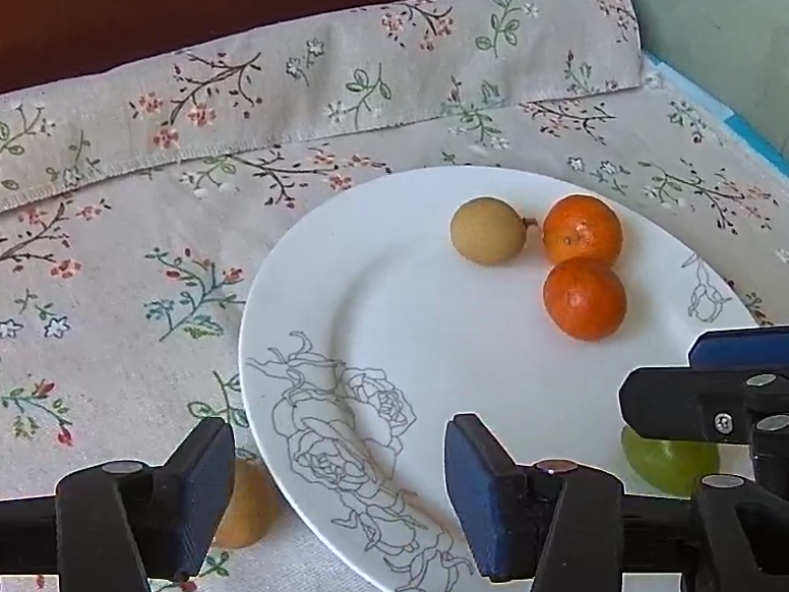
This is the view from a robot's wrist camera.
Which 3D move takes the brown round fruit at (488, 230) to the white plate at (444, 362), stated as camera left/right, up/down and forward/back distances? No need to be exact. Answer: 2 cm to the left / 5 cm down / 2 cm back
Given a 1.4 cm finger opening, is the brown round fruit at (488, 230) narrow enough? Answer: No
